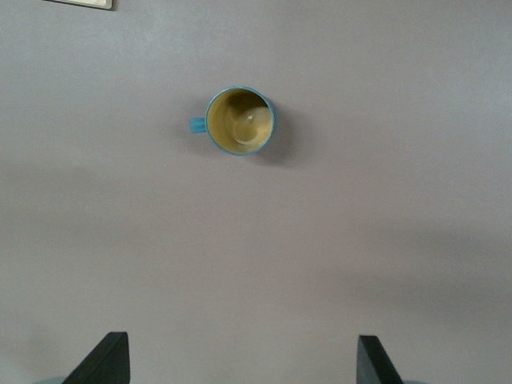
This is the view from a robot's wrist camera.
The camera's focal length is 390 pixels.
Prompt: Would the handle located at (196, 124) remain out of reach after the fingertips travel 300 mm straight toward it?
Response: yes

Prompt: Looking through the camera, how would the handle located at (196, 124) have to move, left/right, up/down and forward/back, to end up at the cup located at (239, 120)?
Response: 60 mm right, 7 mm up, 7 mm forward

